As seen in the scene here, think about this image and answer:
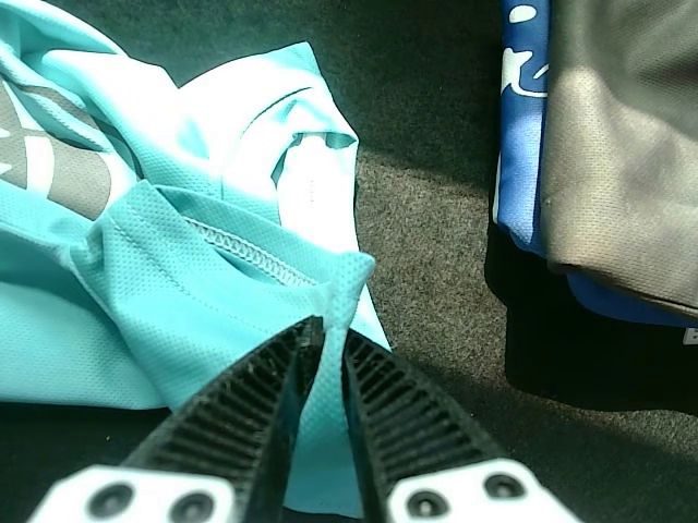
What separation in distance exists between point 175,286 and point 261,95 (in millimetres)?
96

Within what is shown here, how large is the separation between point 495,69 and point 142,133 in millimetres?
179

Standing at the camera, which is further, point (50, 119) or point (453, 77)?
point (453, 77)

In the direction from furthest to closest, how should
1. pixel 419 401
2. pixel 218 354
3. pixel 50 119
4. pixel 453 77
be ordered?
1. pixel 453 77
2. pixel 50 119
3. pixel 218 354
4. pixel 419 401

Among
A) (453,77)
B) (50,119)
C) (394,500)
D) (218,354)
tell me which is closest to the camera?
(394,500)

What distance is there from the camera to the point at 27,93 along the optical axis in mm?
190

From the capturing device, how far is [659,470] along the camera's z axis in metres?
0.231

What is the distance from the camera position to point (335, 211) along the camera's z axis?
0.692ft

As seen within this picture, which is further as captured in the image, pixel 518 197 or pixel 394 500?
pixel 518 197

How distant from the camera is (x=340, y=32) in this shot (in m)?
0.251

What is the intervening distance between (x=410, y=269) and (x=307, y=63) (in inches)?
4.17

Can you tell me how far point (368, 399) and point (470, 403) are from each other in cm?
13.4

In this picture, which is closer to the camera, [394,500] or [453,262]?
[394,500]

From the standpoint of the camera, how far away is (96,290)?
0.521 feet

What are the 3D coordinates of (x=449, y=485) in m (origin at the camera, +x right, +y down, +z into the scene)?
(0.016, 0.035, 0.077)

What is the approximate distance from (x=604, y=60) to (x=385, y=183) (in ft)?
0.342

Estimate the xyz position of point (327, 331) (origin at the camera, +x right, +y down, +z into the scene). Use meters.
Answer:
(-0.004, 0.020, 0.133)

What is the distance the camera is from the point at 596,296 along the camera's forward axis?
0.201 meters

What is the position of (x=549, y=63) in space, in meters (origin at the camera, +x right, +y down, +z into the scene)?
(0.086, -0.081, 0.210)

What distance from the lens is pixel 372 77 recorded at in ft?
0.817

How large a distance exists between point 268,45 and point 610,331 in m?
0.217

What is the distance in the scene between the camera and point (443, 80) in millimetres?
255

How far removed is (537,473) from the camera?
22.2 centimetres
